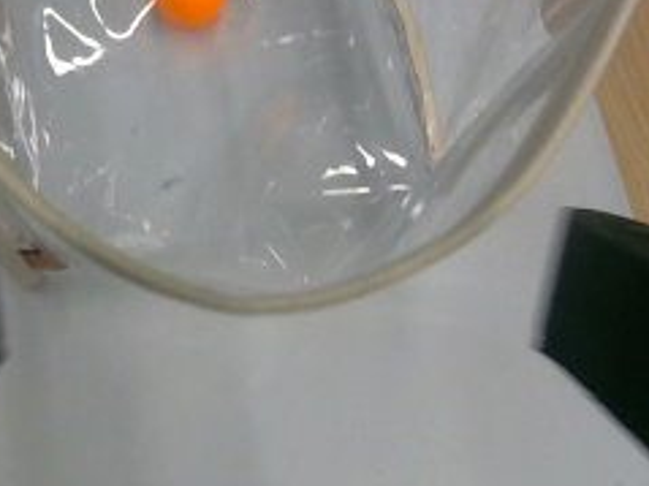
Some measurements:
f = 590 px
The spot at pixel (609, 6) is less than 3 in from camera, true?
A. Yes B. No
B. No
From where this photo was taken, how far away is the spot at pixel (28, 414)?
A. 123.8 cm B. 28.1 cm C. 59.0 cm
B. 28.1 cm
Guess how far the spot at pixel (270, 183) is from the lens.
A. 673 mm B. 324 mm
B. 324 mm
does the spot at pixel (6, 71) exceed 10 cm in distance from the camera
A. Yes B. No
A. Yes
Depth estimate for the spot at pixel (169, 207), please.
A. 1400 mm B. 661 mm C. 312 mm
C. 312 mm
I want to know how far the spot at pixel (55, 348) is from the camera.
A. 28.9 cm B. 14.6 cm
A. 28.9 cm
